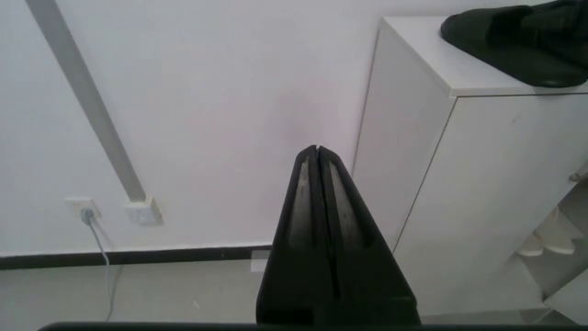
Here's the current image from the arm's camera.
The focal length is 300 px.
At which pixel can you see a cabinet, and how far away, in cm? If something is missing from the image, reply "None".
(x=459, y=184), 44.2 cm

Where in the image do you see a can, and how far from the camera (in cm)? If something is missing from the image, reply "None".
None

